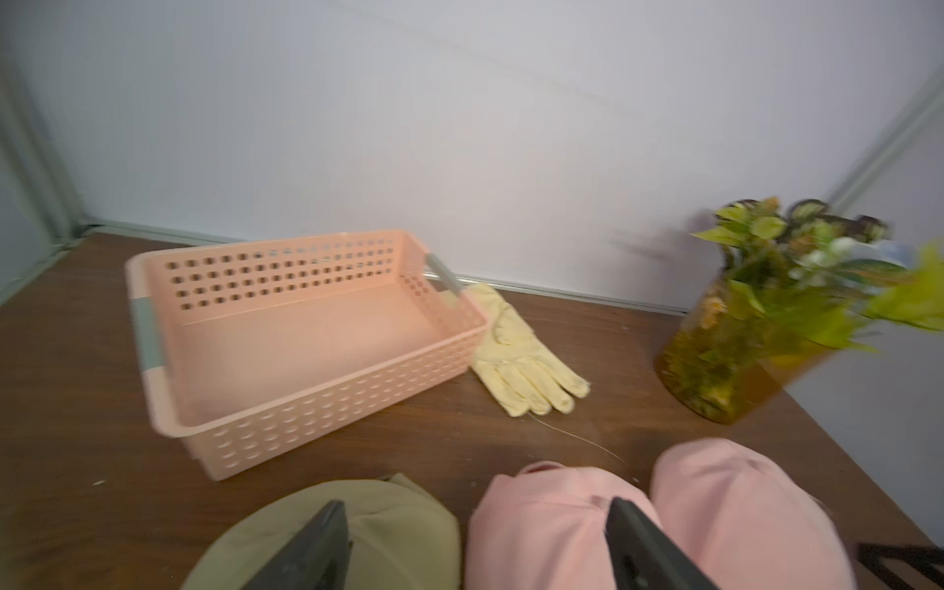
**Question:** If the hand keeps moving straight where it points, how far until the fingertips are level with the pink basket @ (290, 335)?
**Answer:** ~279 mm.

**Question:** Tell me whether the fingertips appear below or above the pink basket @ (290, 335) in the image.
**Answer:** Below.

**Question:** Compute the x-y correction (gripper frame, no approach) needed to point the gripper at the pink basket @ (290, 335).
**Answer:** Left by 215 mm; down by 102 mm.

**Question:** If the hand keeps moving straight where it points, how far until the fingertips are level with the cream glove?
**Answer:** ~305 mm.

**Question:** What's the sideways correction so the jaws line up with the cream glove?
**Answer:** Right by 63 mm.

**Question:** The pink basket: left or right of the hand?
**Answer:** Left.

